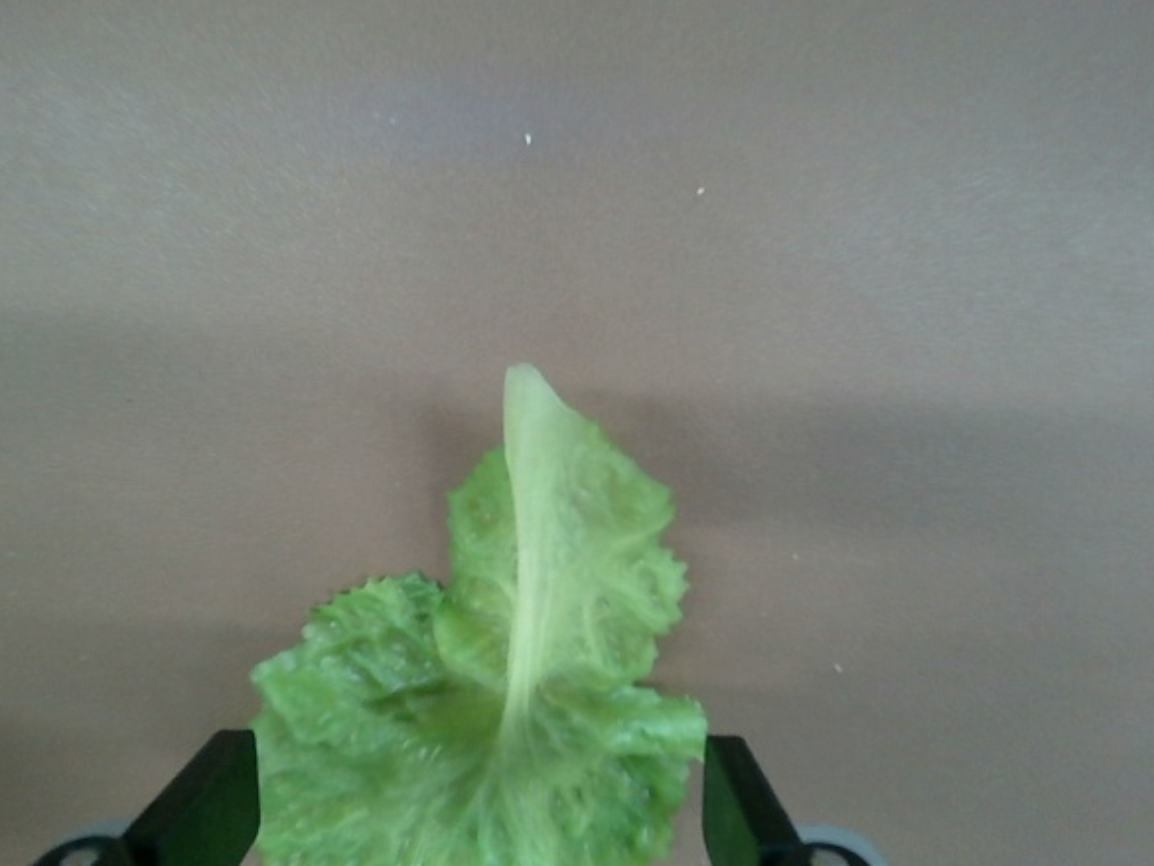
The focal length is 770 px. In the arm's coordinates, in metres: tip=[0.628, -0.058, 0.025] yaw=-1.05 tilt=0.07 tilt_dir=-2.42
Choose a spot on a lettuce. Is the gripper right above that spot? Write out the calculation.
Lettuce: at (468, 760)
Spot straight below the gripper: (489, 721)
Offset right in the picture ≈ -0.006 m
Offset up in the picture ≈ -0.012 m
Picture right, in the arm's axes = (cos(yaw), sin(yaw)) = (cos(-1.05), sin(-1.05)) = (0.498, -0.867)
Picture up, in the arm's axes = (-sin(yaw), cos(yaw)) = (0.867, 0.498)
Move = offset right * picture right + offset up * picture up = -0.006 * (0.498, -0.867) + (-0.012) * (0.867, 0.498) = (-0.013, -0.001) m
Target = tip + move = (0.628, -0.058) + (-0.013, -0.001) = (0.615, -0.059) m
Length of the move = sqrt((-0.013)^2 + (-0.001)^2) = 0.013 m
Lined up (within 0.02 m)? 0.013 < 0.02, so yes
